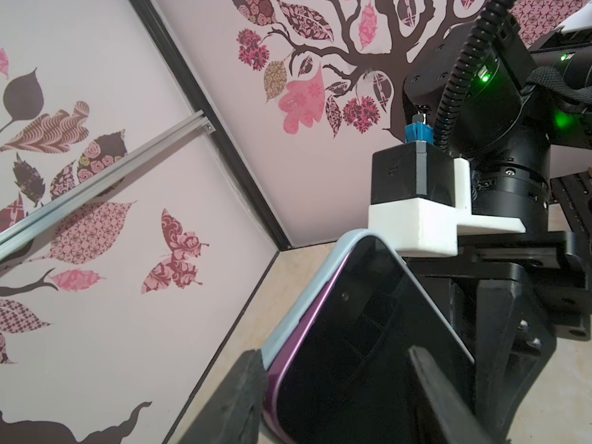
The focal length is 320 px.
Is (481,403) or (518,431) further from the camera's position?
(518,431)

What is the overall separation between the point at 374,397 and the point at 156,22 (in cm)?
90.0

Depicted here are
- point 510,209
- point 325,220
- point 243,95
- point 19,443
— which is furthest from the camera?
point 325,220

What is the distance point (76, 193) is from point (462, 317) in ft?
2.09

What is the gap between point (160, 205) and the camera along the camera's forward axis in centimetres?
76.5

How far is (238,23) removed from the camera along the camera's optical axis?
0.70 m

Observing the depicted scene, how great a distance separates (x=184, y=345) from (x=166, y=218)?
265mm

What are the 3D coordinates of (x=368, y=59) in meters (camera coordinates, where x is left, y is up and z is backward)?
(-0.153, 0.319, -0.621)

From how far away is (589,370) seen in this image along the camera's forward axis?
0.36 m

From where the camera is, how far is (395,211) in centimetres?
13.4

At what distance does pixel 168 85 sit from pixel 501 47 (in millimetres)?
808

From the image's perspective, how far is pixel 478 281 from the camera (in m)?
0.17

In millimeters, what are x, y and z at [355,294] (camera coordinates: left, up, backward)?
(-23, -24, -119)

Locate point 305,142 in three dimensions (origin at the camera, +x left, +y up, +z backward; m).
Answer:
(-0.029, 0.193, -0.799)

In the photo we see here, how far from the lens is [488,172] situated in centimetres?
20.0

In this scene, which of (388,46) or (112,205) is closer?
(388,46)

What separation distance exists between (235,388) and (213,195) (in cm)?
84.2

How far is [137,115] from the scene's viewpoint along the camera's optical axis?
0.74m

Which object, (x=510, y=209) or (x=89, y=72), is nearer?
(x=510, y=209)

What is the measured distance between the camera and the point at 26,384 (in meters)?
0.56

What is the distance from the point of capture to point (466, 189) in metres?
0.14

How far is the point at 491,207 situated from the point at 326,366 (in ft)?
0.48

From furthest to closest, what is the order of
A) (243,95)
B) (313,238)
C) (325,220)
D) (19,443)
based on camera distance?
1. (313,238)
2. (325,220)
3. (243,95)
4. (19,443)
